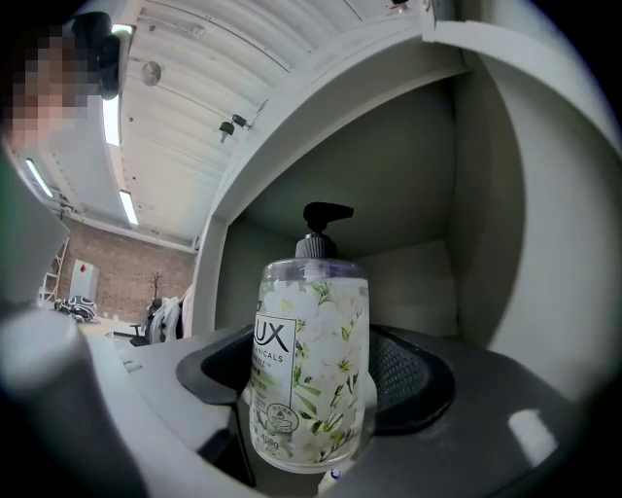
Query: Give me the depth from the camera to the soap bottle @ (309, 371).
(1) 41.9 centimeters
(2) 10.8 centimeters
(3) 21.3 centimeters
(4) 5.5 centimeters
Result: (4)
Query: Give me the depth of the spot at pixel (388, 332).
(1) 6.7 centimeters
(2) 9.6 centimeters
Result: (1)
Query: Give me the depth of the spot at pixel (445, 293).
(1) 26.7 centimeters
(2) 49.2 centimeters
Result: (1)
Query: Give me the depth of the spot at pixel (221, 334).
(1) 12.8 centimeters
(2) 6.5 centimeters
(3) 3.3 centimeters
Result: (2)
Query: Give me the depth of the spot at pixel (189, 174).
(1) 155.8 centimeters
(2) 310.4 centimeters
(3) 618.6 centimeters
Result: (1)
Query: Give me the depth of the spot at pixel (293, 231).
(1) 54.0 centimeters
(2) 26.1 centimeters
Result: (2)
